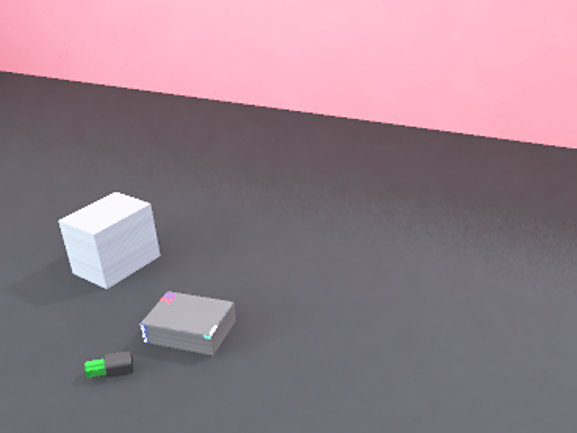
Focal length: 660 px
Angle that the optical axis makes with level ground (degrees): 28°
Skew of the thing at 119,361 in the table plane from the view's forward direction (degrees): 79°
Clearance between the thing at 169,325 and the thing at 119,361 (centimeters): 2.4 cm
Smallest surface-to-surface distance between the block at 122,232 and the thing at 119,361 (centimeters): 11.4 cm
